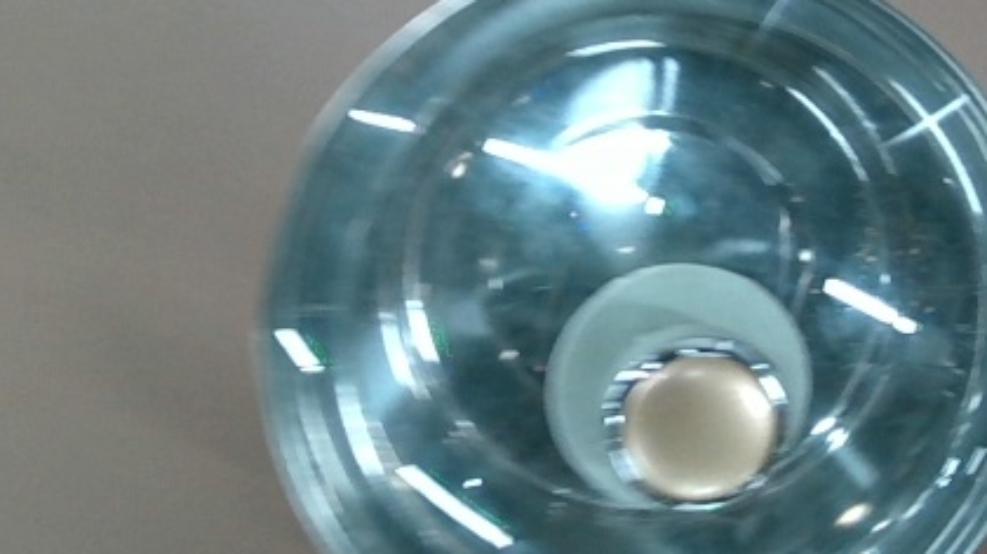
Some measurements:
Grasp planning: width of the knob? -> Looks like 0.036 meters.
